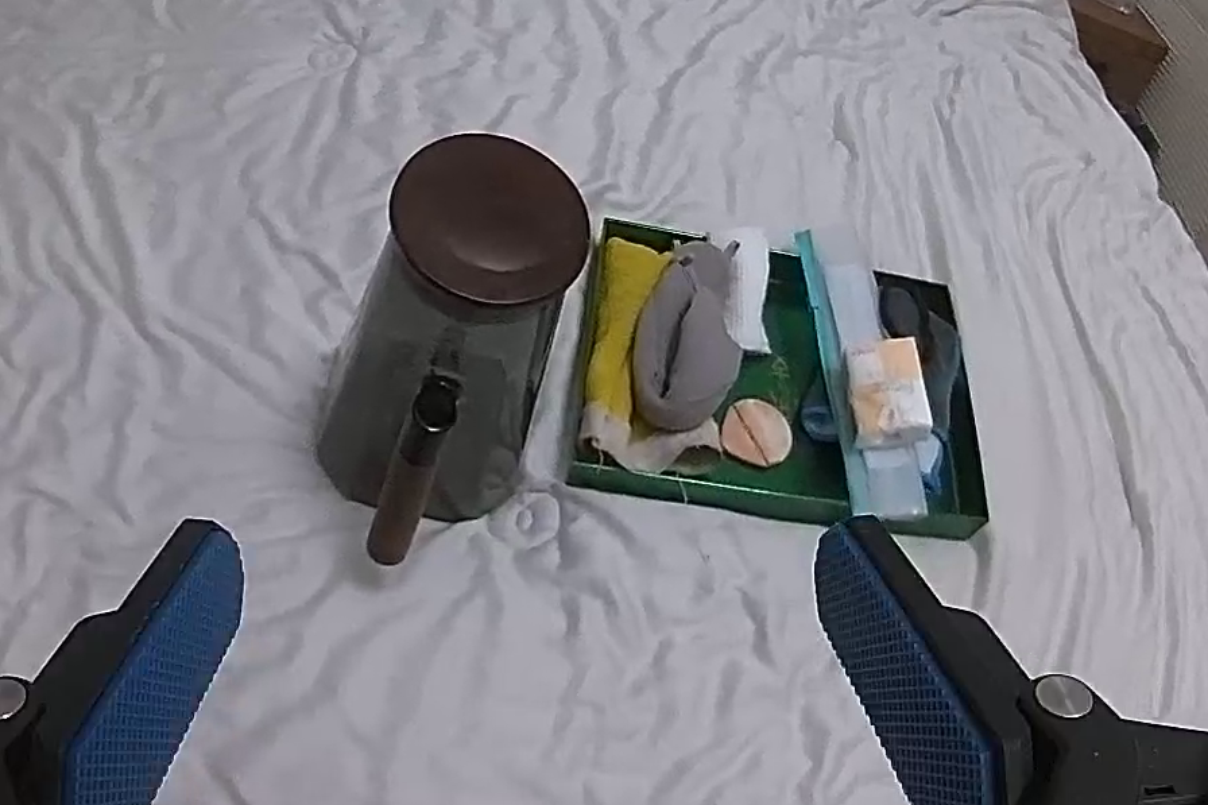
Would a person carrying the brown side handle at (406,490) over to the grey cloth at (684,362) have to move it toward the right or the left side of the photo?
right

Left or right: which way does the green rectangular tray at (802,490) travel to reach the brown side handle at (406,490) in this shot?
left

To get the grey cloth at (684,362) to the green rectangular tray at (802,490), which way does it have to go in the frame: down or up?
down

